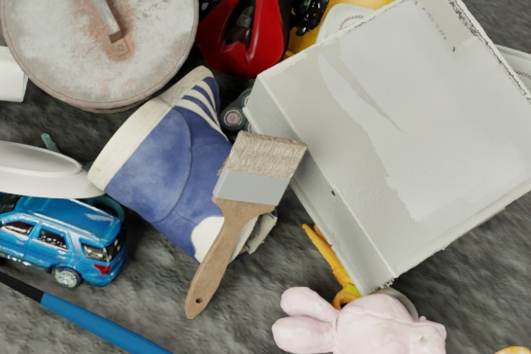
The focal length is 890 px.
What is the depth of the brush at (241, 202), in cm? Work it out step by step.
Edges: (275, 137), (185, 315)
Physical size parallel to the image plane ≈ 12.3 cm
Apparent size = √((275 − 185)² + (315 − 137)²) = 199 px
Distance from the camera = focal length × physical size / apparent size = 890 × 12.3 / 199 = 55.0 cm
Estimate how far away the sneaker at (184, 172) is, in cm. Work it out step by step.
Edges: (129, 116), (274, 225)
Physical size parallel to the image plane ≈ 13.6 cm
Apparent size = √((274 − 129)² + (225 − 116)²) = 181 px
Distance from the camera = focal length × physical size / apparent size = 890 × 13.6 / 181 = 66.9 cm
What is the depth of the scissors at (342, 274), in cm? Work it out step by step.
Edges: (301, 225), (419, 316)
Physical size parallel to the image plane ≈ 11.0 cm
Apparent size = √((419 − 301)² + (316 − 225)²) = 149 px
Distance from the camera = focal length × physical size / apparent size = 890 × 11.0 / 149 = 65.7 cm
